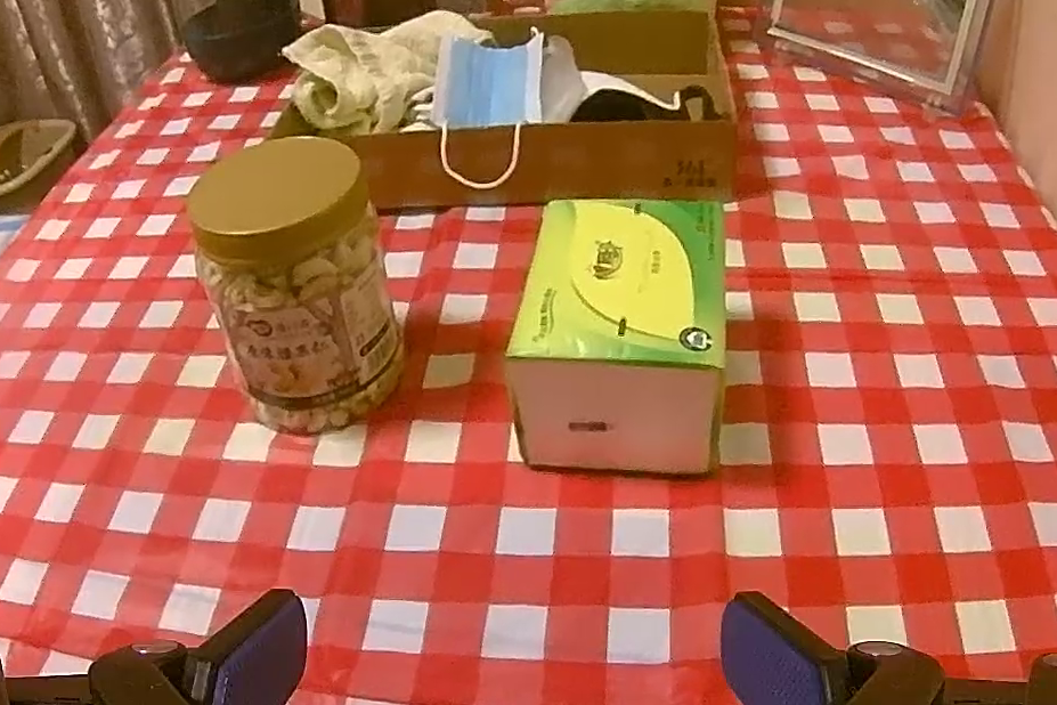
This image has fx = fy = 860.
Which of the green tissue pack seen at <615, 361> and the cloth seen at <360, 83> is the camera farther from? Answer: the cloth
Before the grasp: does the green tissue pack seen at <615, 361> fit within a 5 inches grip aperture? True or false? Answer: true
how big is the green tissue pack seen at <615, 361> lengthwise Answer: 14.1 centimeters
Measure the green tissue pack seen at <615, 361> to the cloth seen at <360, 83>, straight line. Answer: 38.0 centimeters
